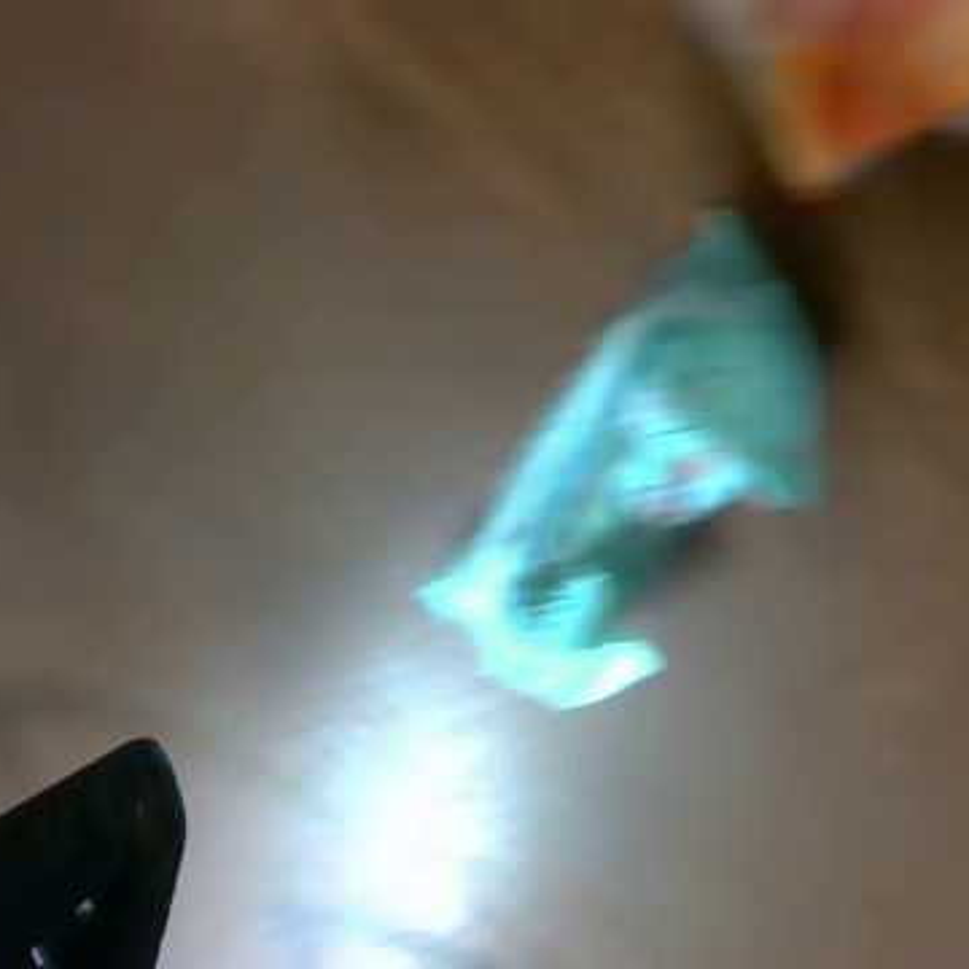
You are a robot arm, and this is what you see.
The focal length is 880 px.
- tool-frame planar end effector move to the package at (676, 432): 0.7 inches to the right; 0.0 inches up
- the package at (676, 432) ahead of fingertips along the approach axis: 4.3 inches
